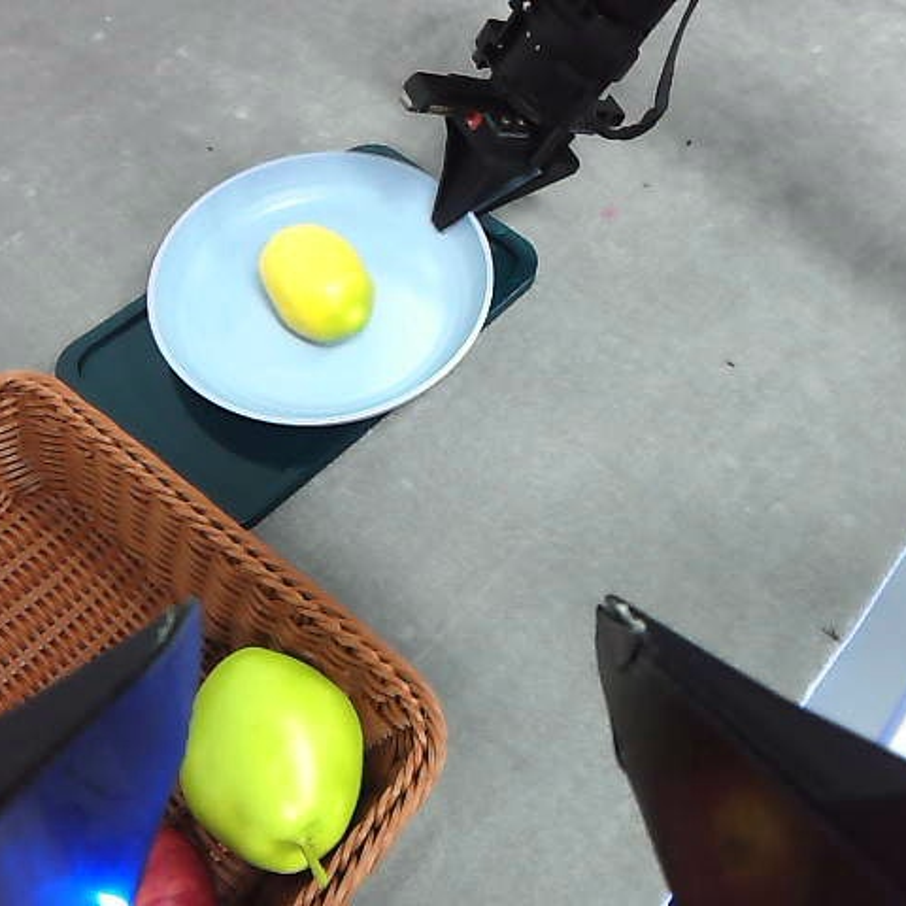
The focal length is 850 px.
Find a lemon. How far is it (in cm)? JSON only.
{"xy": [318, 282], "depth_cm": 46.5}
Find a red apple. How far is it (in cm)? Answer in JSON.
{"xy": [174, 872], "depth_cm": 31.0}
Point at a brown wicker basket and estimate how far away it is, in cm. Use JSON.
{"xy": [12, 536], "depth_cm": 44.2}
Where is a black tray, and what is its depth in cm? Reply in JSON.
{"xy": [246, 463], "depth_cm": 46.6}
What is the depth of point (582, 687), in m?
0.41
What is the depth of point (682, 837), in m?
0.10
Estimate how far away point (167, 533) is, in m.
0.40
